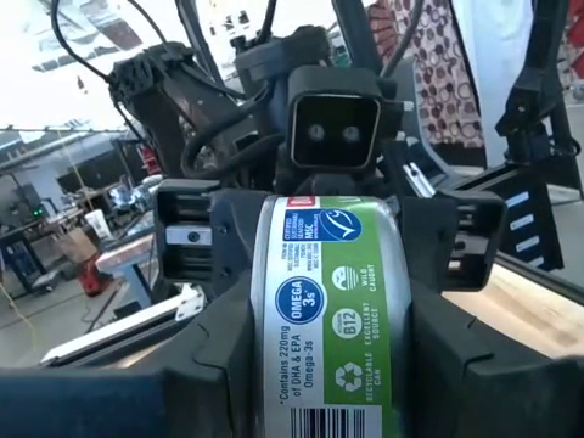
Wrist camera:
- Which has more distance from the camera: the point at (458, 400) or the point at (487, 50)?
- Probably the point at (487, 50).
- Which has more distance from the camera: the point at (243, 215) or the point at (67, 68)?
- Probably the point at (67, 68).
- Which has more distance from the camera: the point at (469, 118) or the point at (178, 203)?
- Probably the point at (469, 118).
- If you stretched a string from the point at (243, 215) straight to the point at (458, 400), how long would it be (inches)? Round it.
- I'd say 5 inches.
